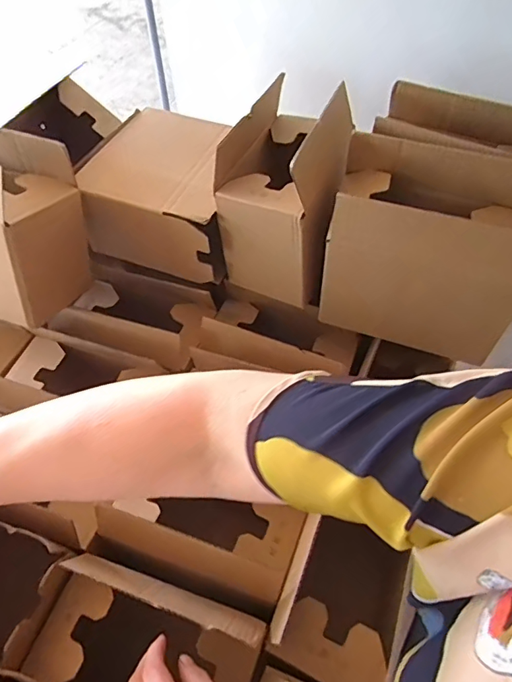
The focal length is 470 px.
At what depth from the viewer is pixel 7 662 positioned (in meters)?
0.463

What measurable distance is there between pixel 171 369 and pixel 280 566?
0.322 metres

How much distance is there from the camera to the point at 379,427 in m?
0.232

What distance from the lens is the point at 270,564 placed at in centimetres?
49.9

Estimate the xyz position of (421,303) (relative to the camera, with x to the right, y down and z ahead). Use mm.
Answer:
(202, -46, 577)

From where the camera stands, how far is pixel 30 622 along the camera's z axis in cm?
48.2

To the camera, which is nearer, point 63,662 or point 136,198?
point 63,662

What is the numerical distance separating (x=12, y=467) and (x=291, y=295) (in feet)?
1.490

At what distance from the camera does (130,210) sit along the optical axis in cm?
65.8

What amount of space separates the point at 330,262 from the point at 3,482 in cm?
42.0

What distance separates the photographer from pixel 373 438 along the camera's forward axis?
0.759ft

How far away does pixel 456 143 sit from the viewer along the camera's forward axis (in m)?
0.556

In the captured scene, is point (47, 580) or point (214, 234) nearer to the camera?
point (47, 580)

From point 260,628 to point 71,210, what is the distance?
57.3cm

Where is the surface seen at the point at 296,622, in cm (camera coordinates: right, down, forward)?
(4.4, 30.4, 50.9)

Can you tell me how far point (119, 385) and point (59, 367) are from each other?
445 millimetres

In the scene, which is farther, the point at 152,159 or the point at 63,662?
the point at 152,159

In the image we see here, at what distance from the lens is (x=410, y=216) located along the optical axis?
1.601ft

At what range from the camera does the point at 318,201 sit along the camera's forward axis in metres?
0.602

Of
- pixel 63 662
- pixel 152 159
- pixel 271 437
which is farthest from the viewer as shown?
pixel 152 159

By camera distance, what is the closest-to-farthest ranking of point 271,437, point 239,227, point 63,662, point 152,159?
point 271,437, point 63,662, point 239,227, point 152,159

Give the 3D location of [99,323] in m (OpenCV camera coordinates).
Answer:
(-0.231, -0.026, 0.698)

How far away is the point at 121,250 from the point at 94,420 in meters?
0.500
